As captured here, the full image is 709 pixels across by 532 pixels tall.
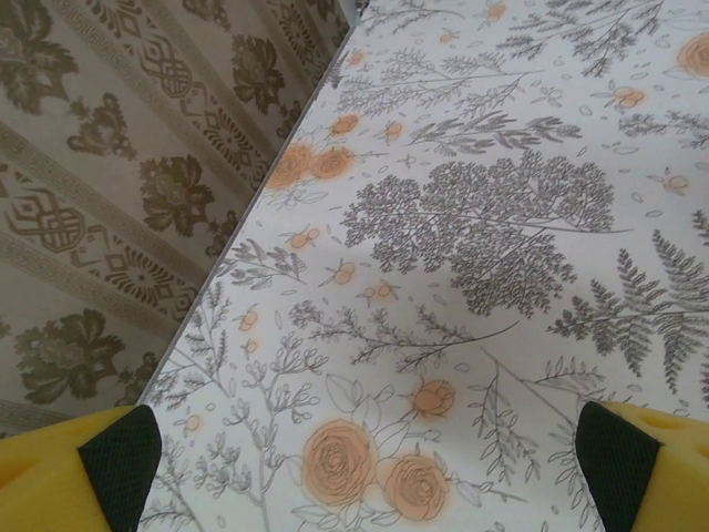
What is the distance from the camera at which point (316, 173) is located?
0.32 m

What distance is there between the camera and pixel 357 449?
0.21 meters

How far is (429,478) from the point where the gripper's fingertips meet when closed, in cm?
11.8

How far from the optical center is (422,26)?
36.3cm

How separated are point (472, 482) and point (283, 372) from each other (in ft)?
0.38

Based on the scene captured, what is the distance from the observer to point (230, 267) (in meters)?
0.31

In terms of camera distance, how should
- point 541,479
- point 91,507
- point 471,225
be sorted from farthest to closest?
point 471,225, point 541,479, point 91,507

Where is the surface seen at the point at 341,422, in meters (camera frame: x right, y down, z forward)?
(-0.008, 0.080, 0.219)

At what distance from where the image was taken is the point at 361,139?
0.32 m

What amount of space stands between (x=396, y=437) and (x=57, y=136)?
27.1 cm

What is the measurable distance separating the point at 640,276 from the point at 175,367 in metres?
0.27

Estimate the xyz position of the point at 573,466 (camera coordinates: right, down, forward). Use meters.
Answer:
(0.087, 0.081, 0.173)

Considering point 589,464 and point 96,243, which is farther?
point 96,243

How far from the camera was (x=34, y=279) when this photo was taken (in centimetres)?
27.1

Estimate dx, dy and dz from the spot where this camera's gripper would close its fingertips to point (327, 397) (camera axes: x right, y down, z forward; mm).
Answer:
(-18, 35, 136)

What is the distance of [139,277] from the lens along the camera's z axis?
0.33 meters

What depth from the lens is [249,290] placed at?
290mm

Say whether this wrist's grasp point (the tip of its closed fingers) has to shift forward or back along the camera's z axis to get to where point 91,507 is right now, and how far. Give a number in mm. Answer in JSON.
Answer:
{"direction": "back", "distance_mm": 21}

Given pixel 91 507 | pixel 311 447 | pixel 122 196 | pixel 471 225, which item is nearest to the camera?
pixel 91 507

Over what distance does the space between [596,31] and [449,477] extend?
11.47 inches

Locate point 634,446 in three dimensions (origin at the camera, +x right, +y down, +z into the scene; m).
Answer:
(0.049, 0.032, 0.076)

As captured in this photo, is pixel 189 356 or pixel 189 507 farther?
pixel 189 356

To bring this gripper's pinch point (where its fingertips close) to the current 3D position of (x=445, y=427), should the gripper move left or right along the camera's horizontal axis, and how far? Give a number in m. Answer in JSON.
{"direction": "right", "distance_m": 0.039}

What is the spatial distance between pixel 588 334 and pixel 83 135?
32.1 cm

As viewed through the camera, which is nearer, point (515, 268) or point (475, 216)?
point (515, 268)

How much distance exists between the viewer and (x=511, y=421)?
0.623 ft

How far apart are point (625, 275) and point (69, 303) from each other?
33.5 cm
